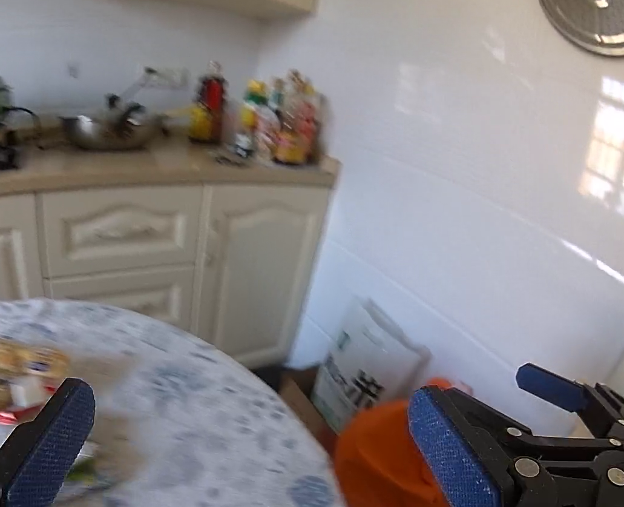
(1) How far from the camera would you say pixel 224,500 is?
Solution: 259 millimeters.
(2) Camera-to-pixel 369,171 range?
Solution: 1053 millimeters.
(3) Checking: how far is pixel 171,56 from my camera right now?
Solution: 1199 millimeters.
